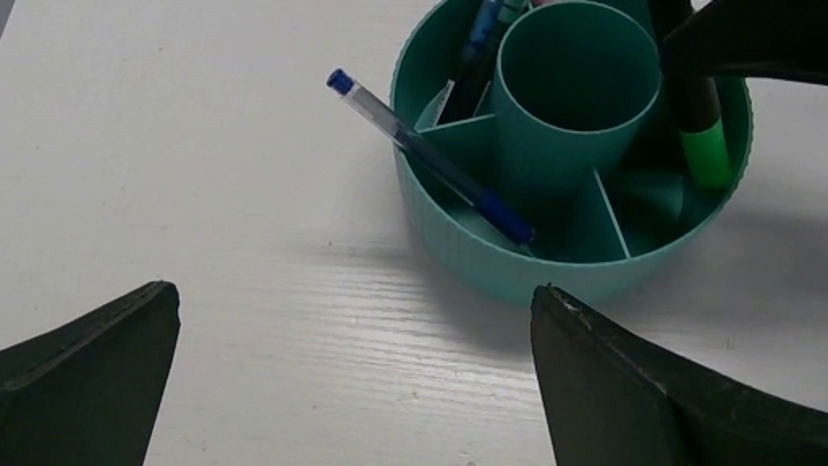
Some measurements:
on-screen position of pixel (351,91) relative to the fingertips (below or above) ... Above
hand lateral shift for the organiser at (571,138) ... Right by 0.078 m
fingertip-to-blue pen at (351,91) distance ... 0.119 m
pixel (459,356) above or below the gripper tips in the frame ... Below
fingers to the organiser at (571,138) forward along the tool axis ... 0.093 m
